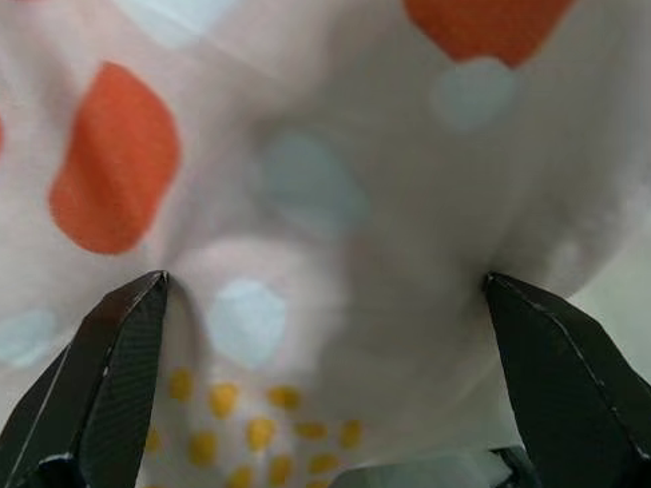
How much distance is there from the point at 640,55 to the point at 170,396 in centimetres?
10.4

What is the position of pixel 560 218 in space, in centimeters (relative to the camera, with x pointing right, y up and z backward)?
(4.4, 0.5, -10.4)

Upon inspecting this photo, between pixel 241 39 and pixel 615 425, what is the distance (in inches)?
2.95

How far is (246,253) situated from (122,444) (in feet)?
0.130

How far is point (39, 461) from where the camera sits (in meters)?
0.065

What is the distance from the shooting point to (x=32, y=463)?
6.5 centimetres

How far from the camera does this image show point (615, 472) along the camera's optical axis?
7.4 cm

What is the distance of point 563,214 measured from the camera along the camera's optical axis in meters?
0.103

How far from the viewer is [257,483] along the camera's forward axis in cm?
12.3

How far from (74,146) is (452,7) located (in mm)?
64

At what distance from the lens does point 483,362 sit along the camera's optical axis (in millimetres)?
117

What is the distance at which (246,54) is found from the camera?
3.19 inches

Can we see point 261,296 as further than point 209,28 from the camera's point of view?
Yes

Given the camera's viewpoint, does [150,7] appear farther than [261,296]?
No

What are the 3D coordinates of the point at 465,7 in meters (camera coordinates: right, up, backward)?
(0.020, 0.034, -0.077)

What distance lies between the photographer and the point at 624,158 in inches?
3.69

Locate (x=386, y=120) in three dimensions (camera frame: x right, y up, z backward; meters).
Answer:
(0.010, 0.020, -0.088)

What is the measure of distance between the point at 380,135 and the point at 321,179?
0.043ft

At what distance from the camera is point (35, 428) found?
2.69 inches

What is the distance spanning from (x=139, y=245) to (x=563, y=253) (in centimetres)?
8.1

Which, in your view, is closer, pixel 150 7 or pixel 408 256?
pixel 150 7
